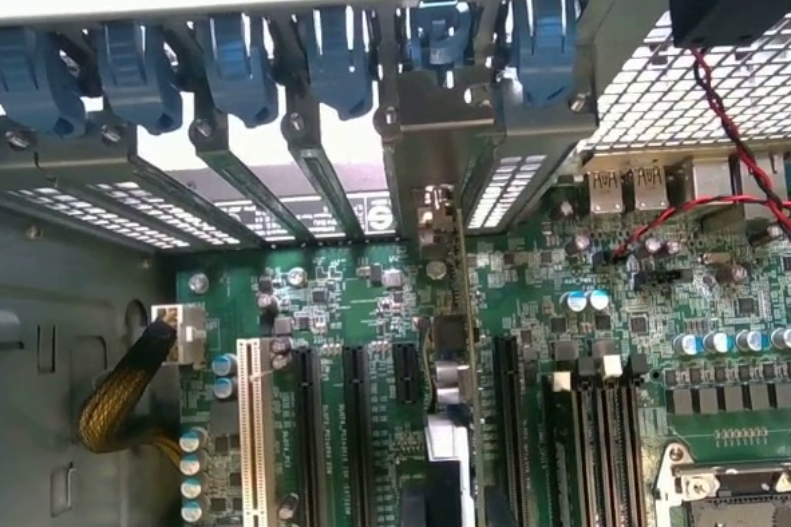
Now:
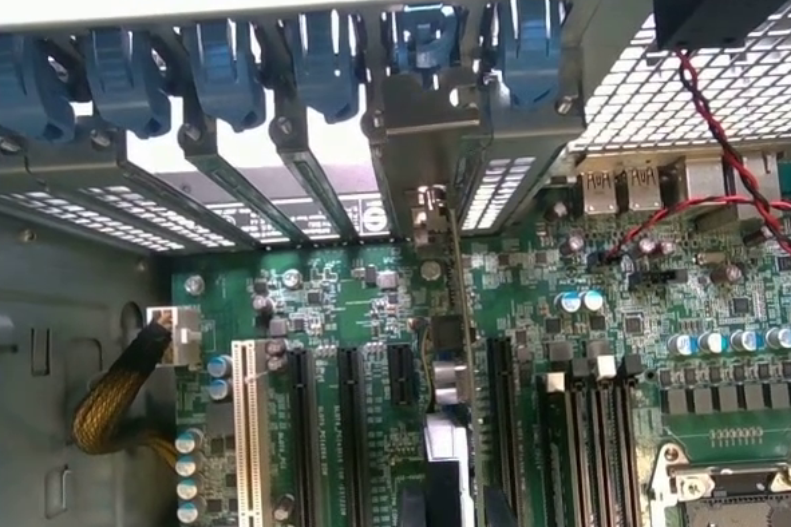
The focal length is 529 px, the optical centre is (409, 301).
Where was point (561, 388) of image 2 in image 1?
[567, 387]
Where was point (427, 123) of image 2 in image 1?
[441, 121]
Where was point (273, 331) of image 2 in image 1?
[278, 329]
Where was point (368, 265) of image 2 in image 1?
[373, 264]
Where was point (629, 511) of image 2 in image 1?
[634, 511]
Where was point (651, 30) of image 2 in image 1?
[665, 28]
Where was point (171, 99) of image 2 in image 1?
[183, 95]
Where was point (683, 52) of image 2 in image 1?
[698, 50]
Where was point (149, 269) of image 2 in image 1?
[153, 267]
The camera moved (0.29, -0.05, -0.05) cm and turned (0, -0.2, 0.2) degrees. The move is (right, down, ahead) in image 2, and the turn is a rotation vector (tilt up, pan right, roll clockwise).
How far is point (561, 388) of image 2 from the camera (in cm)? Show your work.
In image 1: (567, 387)
Lens distortion: small
Corrected for the turn = (567, 387) rotated by (0, 0.2, -0.2) degrees = (569, 387)
Disparity in x = 569 − 561 = 8 px, too small to triangulate
Estimated depth ≈ 19.8 cm
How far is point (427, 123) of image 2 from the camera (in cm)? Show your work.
In image 1: (441, 121)
Lens distortion: small
Corrected for the turn = (441, 121) rotated by (0, 0.2, -0.2) degrees = (442, 121)
Disparity in x = 442 − 427 = 15 px
Pixels from centre = 442 − 409 = 33 px
Depth = (focal length × move right − pixels from centre × move ahead) ÷ disparity = (529 × 0.29 − 33 × (-0.05)) ÷ 15 = (153.41 − (-1.65)) ÷ 15 = 155.06 ÷ 15 = 10.3 cm
